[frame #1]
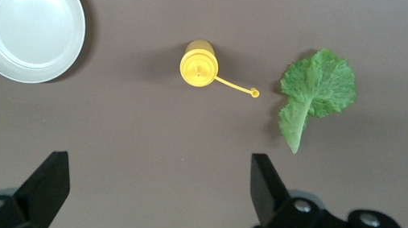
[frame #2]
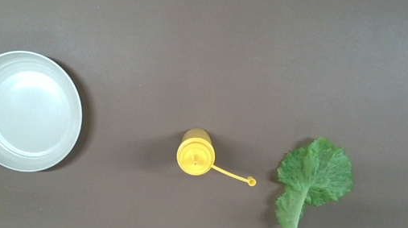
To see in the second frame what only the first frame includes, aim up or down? down
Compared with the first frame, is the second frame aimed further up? yes
